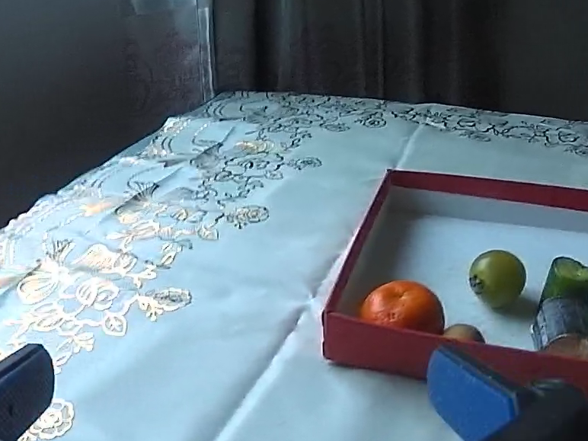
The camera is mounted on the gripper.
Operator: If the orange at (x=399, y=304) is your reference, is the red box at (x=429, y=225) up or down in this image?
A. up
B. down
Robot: A.
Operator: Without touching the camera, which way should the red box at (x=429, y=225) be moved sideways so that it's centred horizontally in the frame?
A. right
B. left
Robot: B.
